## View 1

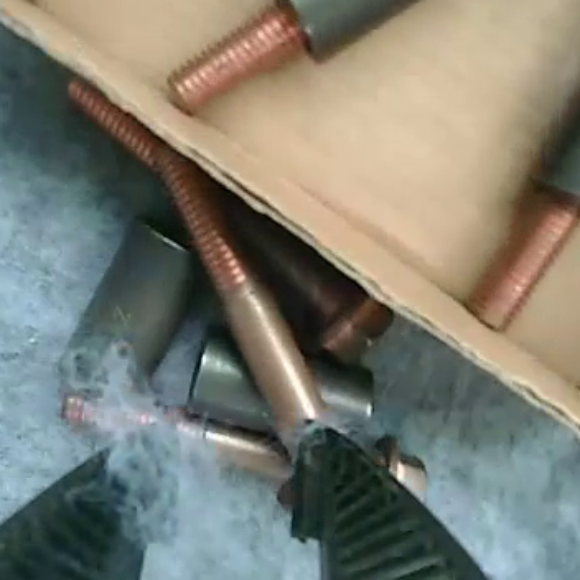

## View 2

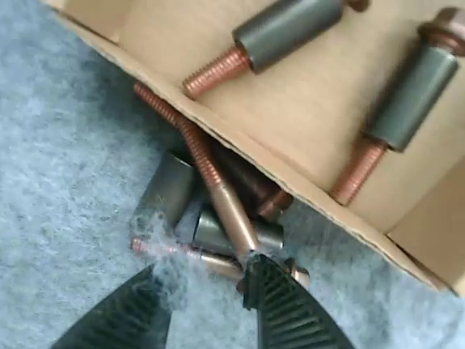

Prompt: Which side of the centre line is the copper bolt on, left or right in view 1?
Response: Right

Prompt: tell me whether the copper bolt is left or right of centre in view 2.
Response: Right

